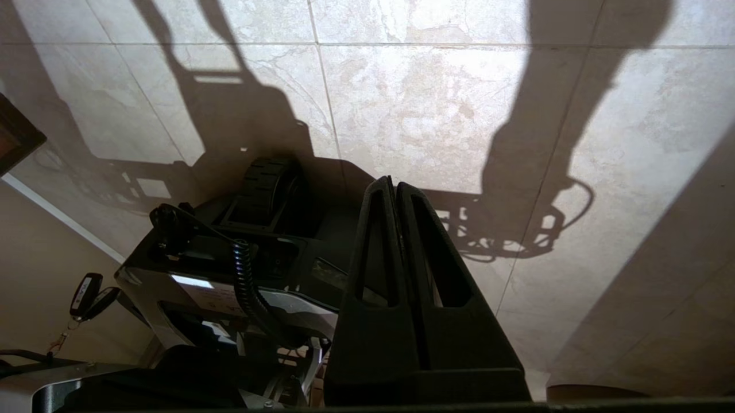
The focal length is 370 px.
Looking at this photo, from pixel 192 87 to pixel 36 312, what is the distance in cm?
79.1

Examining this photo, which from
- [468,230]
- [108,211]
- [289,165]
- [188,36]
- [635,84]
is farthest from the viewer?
[108,211]

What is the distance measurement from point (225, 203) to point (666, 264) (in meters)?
0.743

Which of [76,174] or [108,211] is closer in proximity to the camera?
[76,174]

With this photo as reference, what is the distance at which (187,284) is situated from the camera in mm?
455

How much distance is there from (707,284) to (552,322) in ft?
0.952

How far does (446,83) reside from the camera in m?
0.453

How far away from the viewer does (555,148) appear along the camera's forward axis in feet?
1.599

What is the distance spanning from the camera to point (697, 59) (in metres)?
0.373

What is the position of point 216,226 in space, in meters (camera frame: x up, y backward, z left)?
(-0.025, -0.510, 0.210)

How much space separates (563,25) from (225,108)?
458 mm

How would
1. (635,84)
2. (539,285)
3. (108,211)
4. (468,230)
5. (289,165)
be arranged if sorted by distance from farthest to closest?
(108,211) → (539,285) → (468,230) → (289,165) → (635,84)

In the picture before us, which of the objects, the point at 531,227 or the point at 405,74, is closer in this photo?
the point at 405,74

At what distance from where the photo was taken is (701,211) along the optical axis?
0.513 metres

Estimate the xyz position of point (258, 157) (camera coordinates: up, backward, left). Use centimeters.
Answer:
(8.6, -62.8, 18.7)

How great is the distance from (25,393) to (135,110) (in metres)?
0.420

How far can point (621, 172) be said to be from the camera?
494mm

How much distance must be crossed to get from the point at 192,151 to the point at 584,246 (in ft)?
2.281

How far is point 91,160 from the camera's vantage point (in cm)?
74.8

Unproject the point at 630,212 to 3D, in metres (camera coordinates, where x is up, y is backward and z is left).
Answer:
(-0.006, -0.543, -0.385)

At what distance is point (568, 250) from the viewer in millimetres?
633

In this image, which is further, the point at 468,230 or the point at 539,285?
the point at 539,285

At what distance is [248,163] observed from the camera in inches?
25.44
